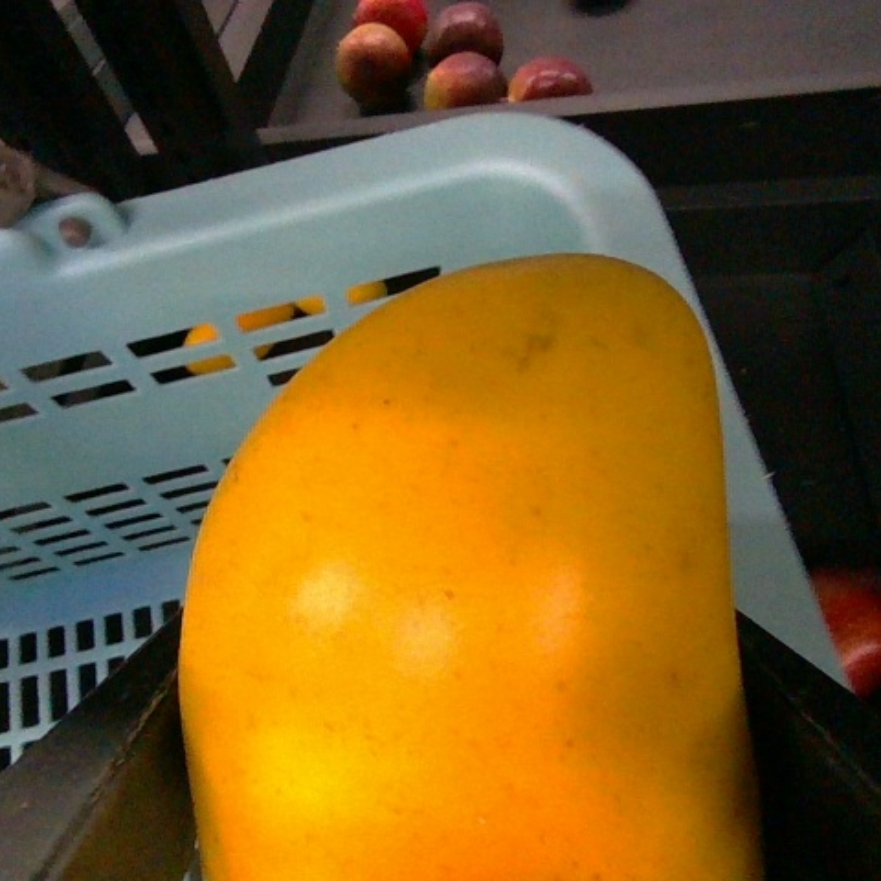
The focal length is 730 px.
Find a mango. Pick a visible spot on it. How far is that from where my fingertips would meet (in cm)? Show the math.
Where the fingertips would meet: at (458, 613), depth ≈ 10.0 cm
Mango: at (457, 553), depth ≈ 6.4 cm
Forward = object depth − fingertip depth = 6.4 − 10.0 = -3.6 cm
Right of the fingertips ≈ -0.3 cm
Down from the fingertips ≈ -1.3 cm
Straight-line distance = √(forward² + right² + down²) = √((-3.6)² + (-0.3)² + (-1.3)²) = 3.8 cm
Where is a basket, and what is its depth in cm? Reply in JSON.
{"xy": [366, 202], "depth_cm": 16.2}
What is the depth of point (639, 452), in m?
0.068
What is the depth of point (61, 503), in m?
0.256
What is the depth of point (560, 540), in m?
0.065
